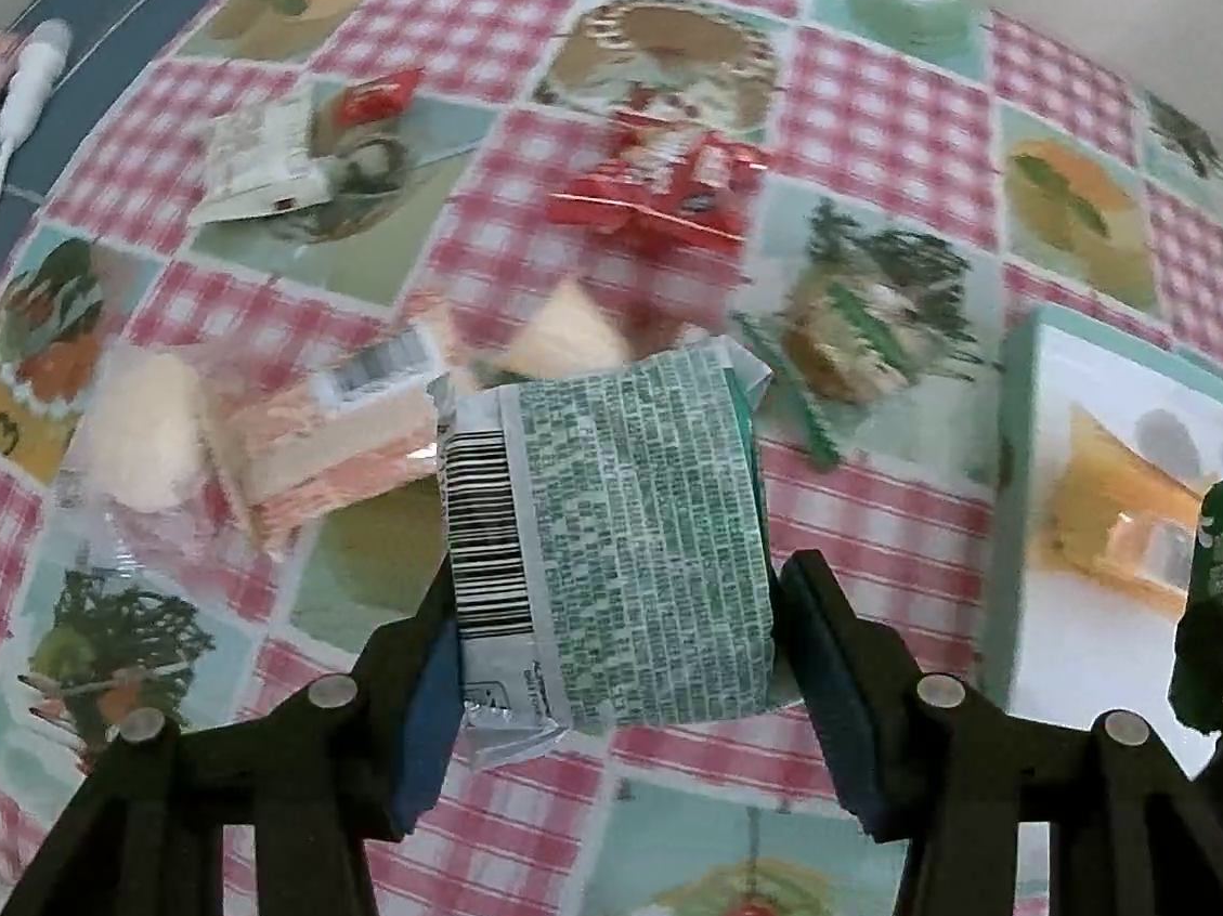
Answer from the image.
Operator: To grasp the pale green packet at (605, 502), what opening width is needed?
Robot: ~4.9cm
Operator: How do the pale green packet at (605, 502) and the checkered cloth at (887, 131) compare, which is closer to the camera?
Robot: the pale green packet
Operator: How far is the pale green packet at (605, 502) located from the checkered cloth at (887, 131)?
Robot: ~29.2cm
